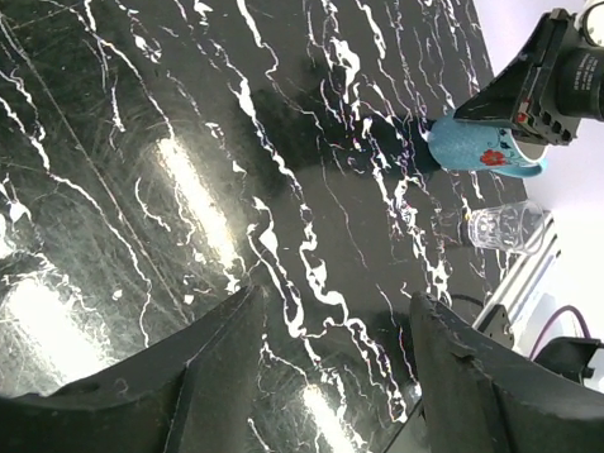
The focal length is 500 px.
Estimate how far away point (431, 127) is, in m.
0.546
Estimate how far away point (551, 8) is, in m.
0.607
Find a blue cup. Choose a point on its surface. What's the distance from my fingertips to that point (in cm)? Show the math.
Where the fingertips would meet: pixel (336, 297), depth: about 14.9 cm
Blue cup: pixel (462, 146), depth: about 49.8 cm
Ahead = object depth - fingertip depth = 49.8 - 14.9 = 34.9 cm
Right of the fingertips: about 12.3 cm
Down from the fingertips: about -10.8 cm
Distance = sqrt(ahead^2 + right^2 + down^2) = sqrt(34.9^2 + 12.3^2 + (-10.8)^2) = 38.5 cm
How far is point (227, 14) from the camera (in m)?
0.364
